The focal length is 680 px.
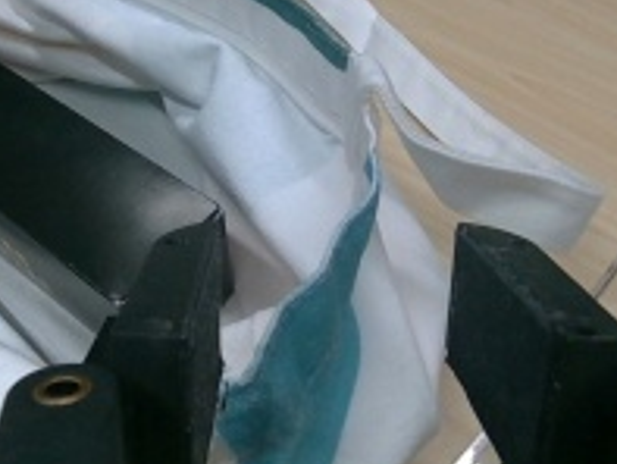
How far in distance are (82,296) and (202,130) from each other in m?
0.078

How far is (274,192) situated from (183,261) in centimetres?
15.2

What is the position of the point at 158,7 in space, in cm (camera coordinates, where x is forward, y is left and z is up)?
(29.0, 6.5, 9.6)

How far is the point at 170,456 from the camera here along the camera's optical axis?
76 millimetres

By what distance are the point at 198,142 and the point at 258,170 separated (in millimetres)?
32

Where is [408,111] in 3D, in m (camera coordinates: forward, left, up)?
(0.330, -0.048, 0.058)

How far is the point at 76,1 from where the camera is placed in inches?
11.65

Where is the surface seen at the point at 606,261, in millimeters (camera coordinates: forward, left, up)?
(288, -123, -12)

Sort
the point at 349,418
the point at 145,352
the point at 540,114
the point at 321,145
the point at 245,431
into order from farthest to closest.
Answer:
the point at 540,114 > the point at 321,145 > the point at 349,418 > the point at 245,431 > the point at 145,352

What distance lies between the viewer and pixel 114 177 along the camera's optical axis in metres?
0.230

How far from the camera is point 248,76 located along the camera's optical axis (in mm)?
259

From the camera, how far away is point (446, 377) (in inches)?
9.80

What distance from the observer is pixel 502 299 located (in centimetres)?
8.5

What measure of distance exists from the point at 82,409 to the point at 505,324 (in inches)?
1.98

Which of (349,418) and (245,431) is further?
(349,418)

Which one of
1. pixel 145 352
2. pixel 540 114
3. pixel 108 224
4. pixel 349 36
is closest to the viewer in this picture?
pixel 145 352

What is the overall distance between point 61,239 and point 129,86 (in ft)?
0.392

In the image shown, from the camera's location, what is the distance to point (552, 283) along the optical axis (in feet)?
0.273

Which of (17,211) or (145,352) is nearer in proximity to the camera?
(145,352)

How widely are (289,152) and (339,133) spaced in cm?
2.1

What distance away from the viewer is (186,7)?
0.282m

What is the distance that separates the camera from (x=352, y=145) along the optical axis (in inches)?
8.54
